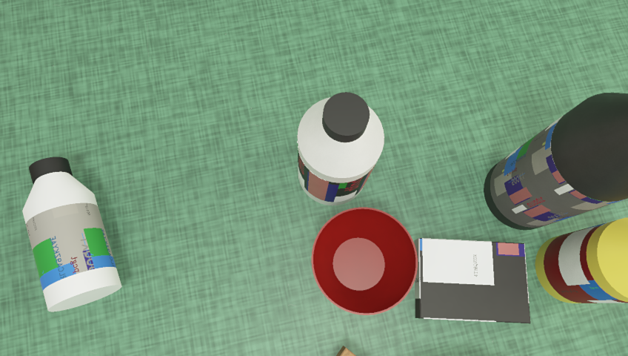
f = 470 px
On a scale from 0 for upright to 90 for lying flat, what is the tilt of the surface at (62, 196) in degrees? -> 62
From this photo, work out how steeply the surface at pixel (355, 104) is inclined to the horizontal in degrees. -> 0
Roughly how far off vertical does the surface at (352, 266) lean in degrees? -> 90
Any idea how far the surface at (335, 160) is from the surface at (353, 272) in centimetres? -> 12.5
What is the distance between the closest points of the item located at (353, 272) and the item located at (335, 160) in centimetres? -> 1.2
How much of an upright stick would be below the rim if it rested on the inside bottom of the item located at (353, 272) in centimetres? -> 3.7
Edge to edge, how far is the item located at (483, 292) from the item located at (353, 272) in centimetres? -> 1.4
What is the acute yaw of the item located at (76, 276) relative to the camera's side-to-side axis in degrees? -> 68
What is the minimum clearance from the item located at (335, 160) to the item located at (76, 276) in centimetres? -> 16.6
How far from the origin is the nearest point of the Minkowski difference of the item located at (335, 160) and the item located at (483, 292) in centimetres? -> 6.4
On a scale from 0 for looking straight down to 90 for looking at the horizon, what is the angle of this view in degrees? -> 15
